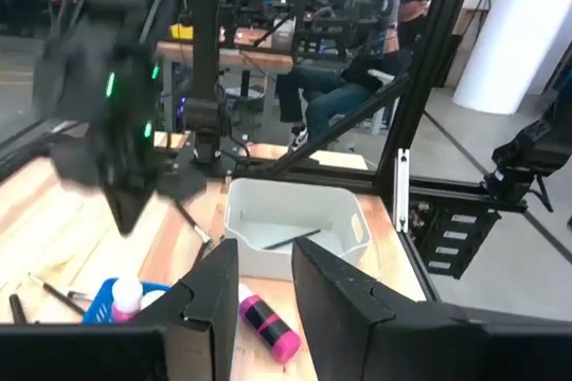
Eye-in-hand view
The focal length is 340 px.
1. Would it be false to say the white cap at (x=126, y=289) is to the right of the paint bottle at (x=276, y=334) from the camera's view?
Yes.
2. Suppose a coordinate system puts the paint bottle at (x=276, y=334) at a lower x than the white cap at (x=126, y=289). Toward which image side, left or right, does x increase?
Left.
